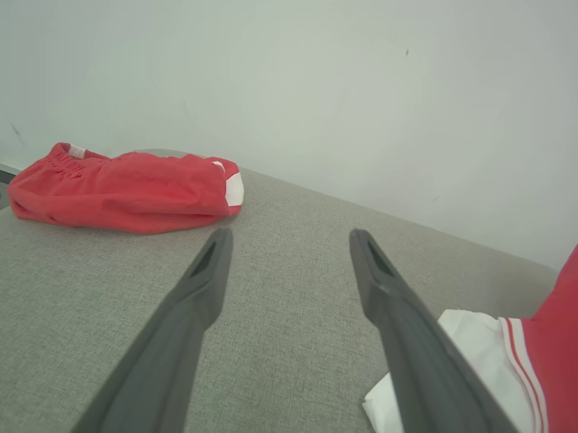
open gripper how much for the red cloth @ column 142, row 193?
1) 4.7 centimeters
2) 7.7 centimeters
2
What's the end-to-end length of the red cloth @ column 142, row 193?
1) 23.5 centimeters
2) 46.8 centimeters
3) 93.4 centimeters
1
